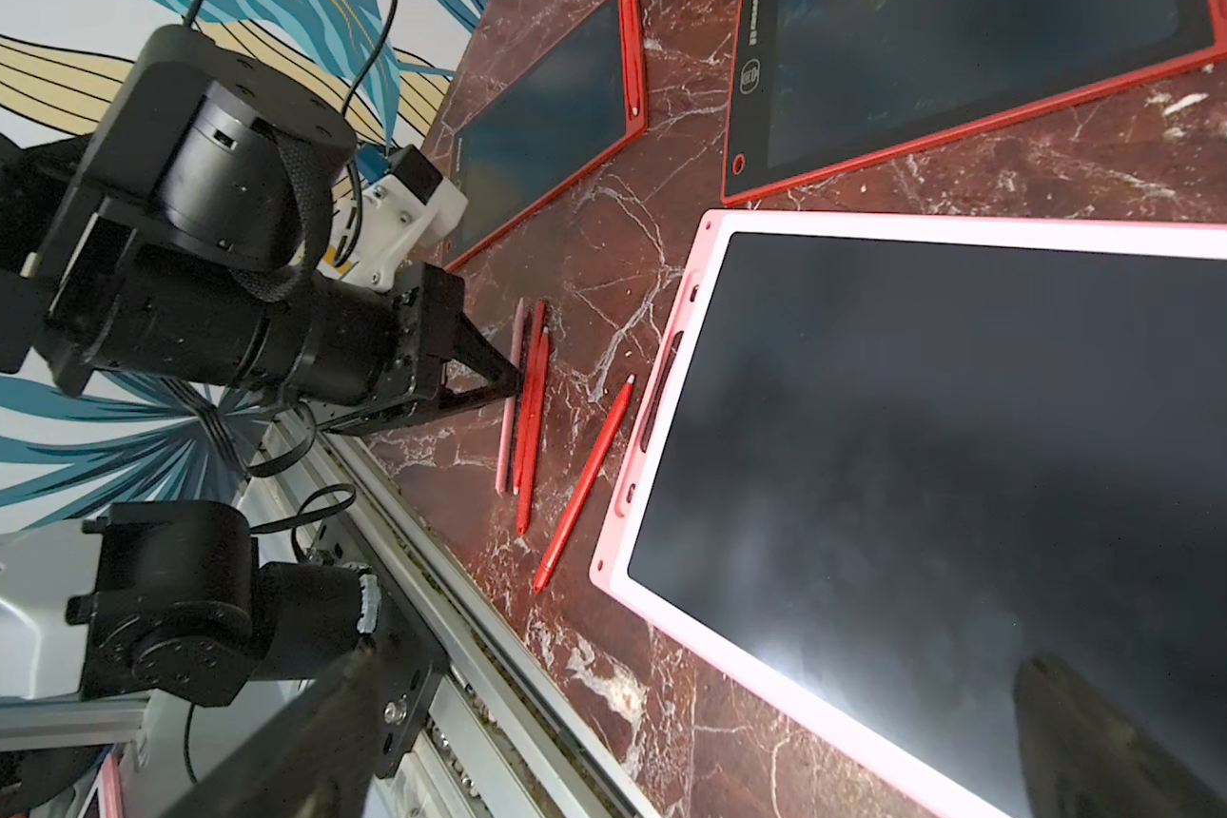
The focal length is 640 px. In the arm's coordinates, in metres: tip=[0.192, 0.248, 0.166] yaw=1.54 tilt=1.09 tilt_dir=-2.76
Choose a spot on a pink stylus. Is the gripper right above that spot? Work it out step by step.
Pink stylus: pixel (505, 463)
Spot straight below the gripper: (986, 685)
Offset right in the picture ≈ -0.261 m
Offset up in the picture ≈ 0.110 m
Picture right, in the arm's axes = (cos(yaw), sin(yaw)) = (cos(1.54), sin(1.54)) = (0.031, 1.000)
Picture up, in the arm's axes = (-sin(yaw), cos(yaw)) = (-1.000, 0.031)
Move = offset right × picture right + offset up × picture up = -0.261 × (0.031, 1.000) + 0.110 × (-1.000, 0.031) = (-0.118, -0.258) m
New position = tip + move = (0.192, 0.248) + (-0.118, -0.258) = (0.074, -0.010) m
Length of the move = √((-0.118)² + (-0.258)²) = 0.284 m
Lined up (within 0.02 m)? 0.284 ≥ 0.02, so no
